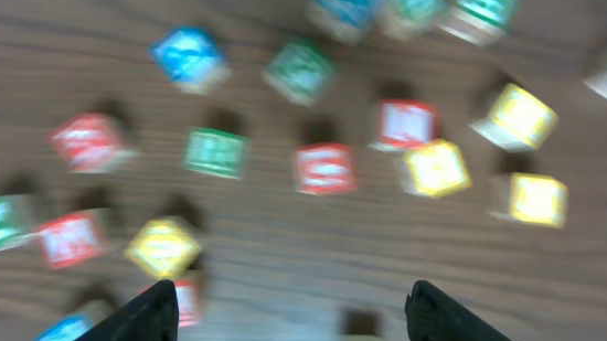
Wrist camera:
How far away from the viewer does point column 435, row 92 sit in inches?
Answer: ~10.8 inches.
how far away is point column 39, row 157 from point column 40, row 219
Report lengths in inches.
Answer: ~1.8 inches.
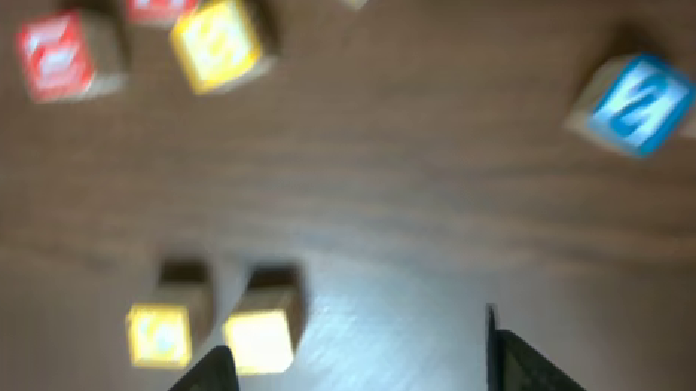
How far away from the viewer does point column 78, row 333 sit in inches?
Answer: ~11.1 inches.
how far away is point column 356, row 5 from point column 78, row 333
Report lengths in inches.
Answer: ~9.5 inches.
